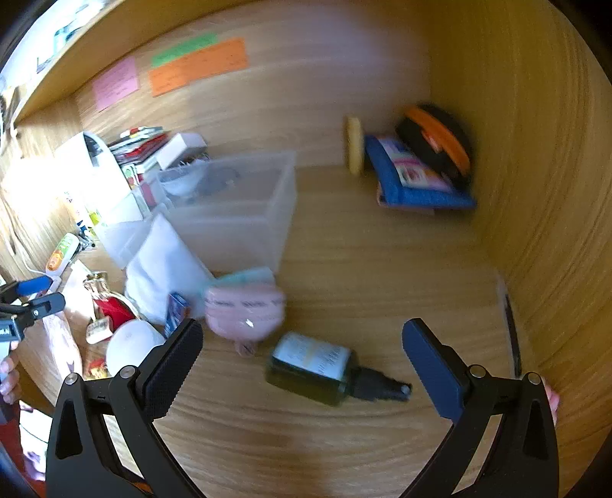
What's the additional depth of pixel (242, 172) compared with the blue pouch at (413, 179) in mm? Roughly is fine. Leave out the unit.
72
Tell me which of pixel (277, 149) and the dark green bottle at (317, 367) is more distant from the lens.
pixel (277, 149)
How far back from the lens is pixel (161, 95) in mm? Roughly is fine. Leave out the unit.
326
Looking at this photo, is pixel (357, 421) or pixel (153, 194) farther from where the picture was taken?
pixel (153, 194)
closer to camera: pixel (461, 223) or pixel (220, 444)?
pixel (220, 444)
